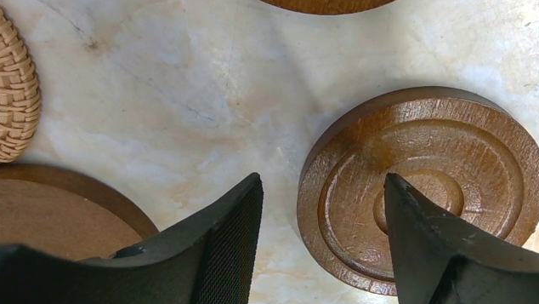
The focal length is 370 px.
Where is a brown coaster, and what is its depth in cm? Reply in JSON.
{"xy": [430, 134], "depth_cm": 14.4}
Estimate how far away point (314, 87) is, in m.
0.146
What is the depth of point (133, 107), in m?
0.149
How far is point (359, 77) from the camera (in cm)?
14.4
